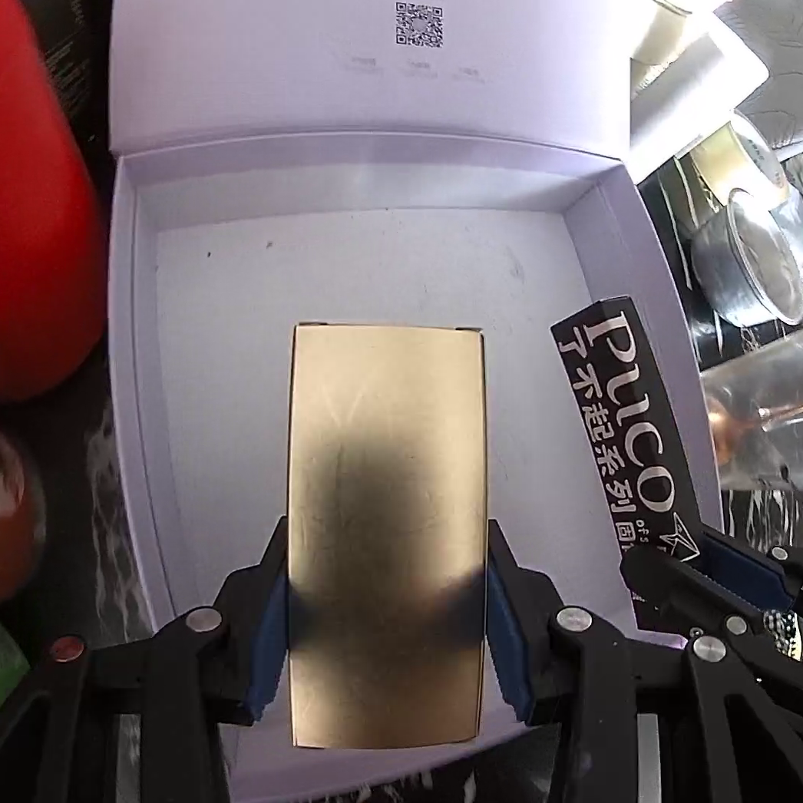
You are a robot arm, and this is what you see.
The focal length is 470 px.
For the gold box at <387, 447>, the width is 0.043 metres.
